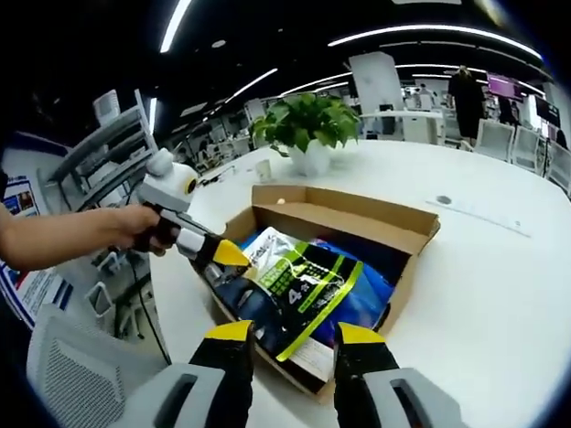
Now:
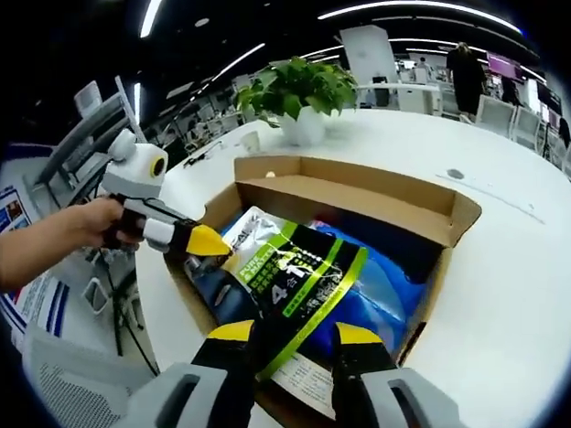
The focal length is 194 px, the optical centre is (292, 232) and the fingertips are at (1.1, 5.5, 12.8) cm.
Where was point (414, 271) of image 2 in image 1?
[392, 277]
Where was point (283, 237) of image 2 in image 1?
[296, 253]
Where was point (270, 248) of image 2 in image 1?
[286, 261]
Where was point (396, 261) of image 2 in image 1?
[379, 270]
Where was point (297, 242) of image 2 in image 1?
[309, 257]
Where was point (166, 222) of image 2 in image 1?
[198, 233]
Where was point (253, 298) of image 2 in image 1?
[273, 299]
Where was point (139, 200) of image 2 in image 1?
[173, 212]
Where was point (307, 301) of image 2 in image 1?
[317, 301]
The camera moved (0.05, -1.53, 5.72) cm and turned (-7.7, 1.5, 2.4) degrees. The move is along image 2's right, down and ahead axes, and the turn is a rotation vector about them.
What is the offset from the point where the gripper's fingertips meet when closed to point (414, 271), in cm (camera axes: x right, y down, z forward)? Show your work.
In image 1: (392, 277)
Lens distortion: too large to triangulate
Depth by eye ≈ 13.5 cm
Right of the camera ≈ 10.1 cm
Down from the camera ≈ 3.2 cm
Offset = (right, down, depth) - fingertips = (10.1, 3.2, 13.5) - (1.1, 5.5, 12.8) = (9.0, -2.3, 0.7) cm
Between the fingers? no
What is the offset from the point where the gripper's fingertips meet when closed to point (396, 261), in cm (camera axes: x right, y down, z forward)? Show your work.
In image 1: (379, 270)
Lens distortion: too large to triangulate
Depth by eye ≈ 14.6 cm
Right of the camera ≈ 8.8 cm
Down from the camera ≈ 2.4 cm
Offset = (right, down, depth) - fingertips = (8.8, 2.4, 14.6) - (1.1, 5.5, 12.8) = (7.7, -3.1, 1.8) cm
Between the fingers? no
